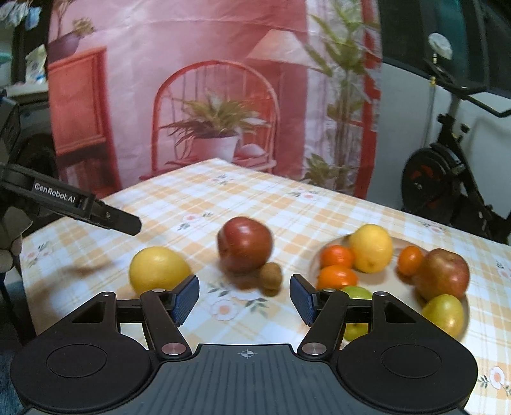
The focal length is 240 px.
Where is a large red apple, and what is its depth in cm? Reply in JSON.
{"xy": [245, 242], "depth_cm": 23.5}
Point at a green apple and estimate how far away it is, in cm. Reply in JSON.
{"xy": [355, 330], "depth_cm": 14.7}
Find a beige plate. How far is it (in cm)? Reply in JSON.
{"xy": [387, 280], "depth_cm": 23.5}
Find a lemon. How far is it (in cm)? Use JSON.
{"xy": [371, 242], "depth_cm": 22.8}
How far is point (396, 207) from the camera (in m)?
1.391
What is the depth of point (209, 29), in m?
0.526
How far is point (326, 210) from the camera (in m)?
0.404
